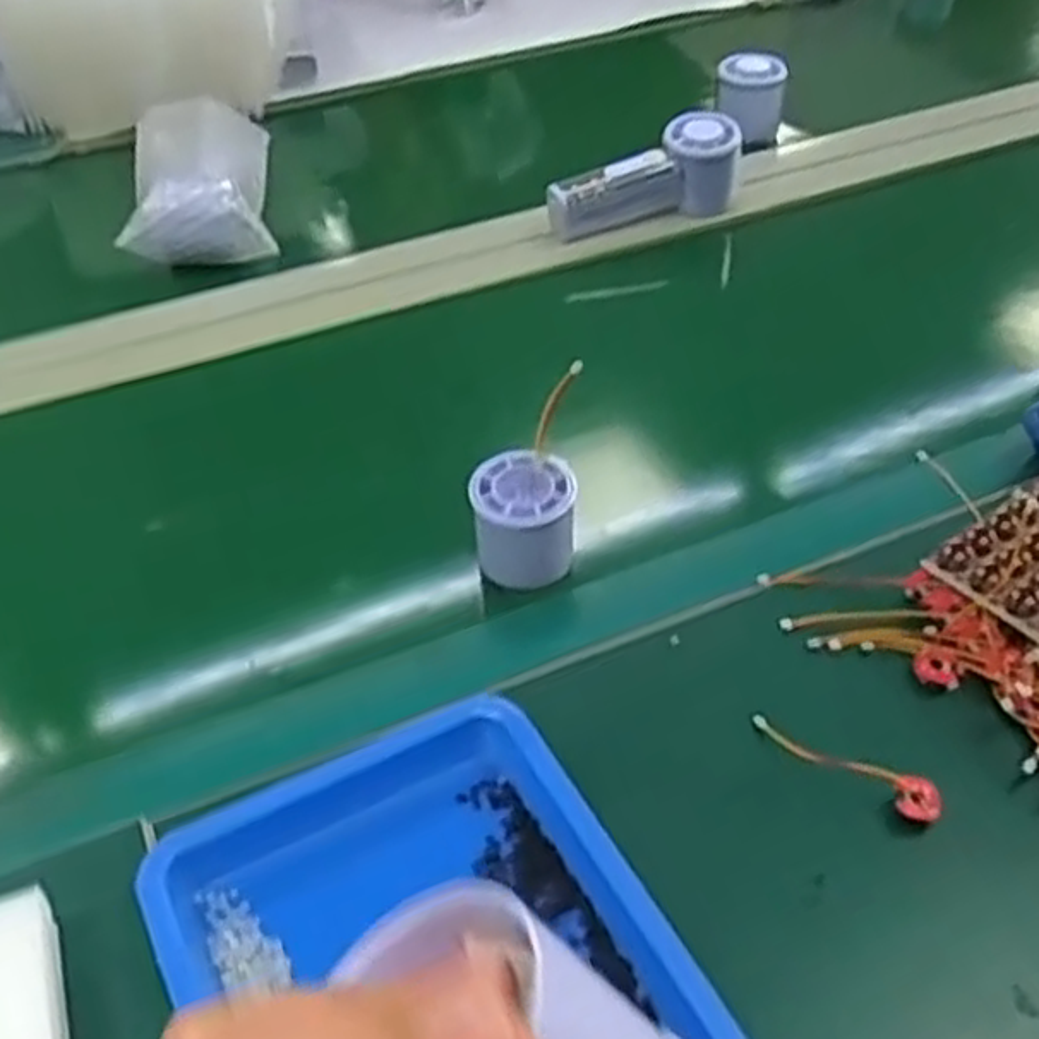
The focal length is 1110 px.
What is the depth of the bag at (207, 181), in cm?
88.0
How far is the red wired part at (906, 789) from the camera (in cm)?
49.3
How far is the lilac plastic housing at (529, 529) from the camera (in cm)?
59.8
